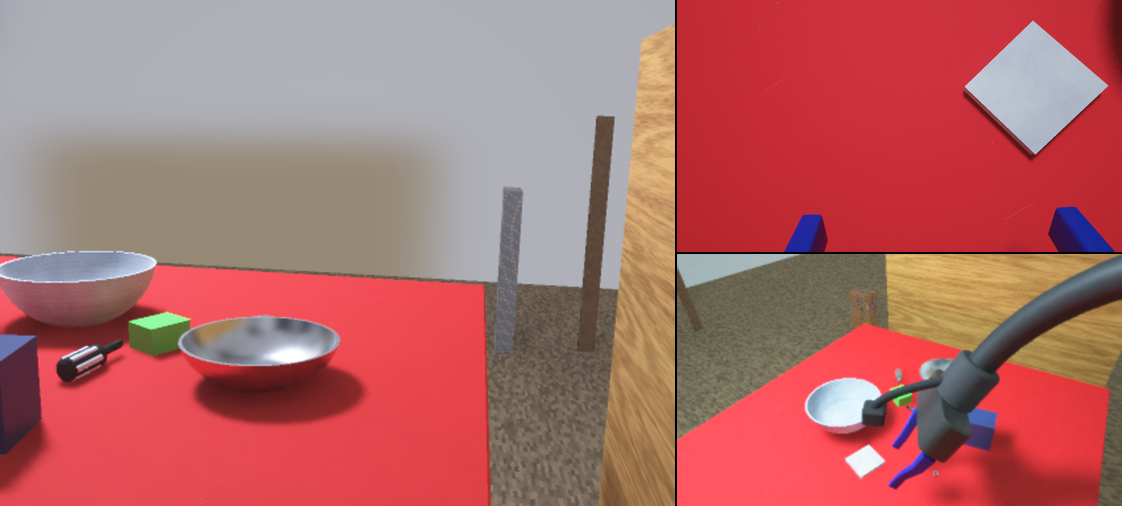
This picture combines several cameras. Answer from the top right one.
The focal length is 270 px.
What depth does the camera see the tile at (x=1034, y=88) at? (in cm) It's 15.2 centimeters away.
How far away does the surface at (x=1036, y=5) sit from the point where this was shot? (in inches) Roughly 6.4 inches from the viewpoint.
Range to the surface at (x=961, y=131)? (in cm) 16.3 centimeters, roughly.
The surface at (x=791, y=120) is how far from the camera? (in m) About 0.177 meters from the camera.
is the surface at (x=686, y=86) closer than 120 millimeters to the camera No
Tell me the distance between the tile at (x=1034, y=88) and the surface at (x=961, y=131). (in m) I'd say 0.047 meters.
